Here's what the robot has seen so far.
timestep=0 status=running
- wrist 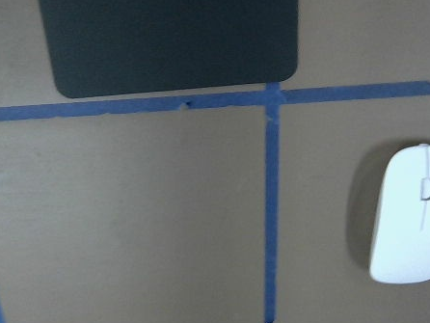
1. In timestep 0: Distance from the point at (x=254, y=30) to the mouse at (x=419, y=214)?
~0.172 m.
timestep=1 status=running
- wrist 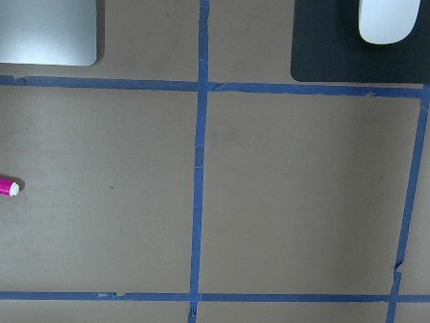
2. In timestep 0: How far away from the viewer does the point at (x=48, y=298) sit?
~0.373 m.
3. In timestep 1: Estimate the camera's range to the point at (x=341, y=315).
~0.532 m.
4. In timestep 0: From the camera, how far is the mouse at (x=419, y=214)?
~0.317 m.
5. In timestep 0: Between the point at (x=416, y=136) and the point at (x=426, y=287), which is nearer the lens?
The point at (x=416, y=136).
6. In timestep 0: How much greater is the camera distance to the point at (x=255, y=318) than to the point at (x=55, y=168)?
~0.051 m.
